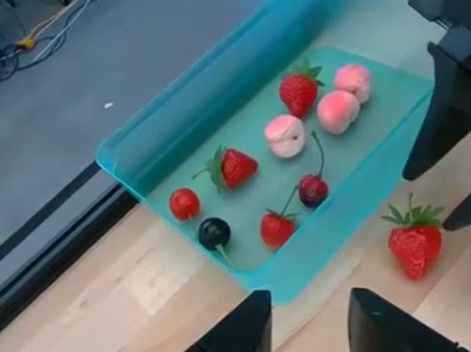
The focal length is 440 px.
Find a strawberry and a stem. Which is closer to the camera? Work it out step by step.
Strawberry: at (414, 238), depth ≈ 27.5 cm
Stem: at (320, 142), depth ≈ 36.9 cm
Compare the depths: 27.5 < 36.9
Closer: strawberry
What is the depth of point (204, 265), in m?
0.337
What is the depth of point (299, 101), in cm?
37.5
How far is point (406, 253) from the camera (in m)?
0.279
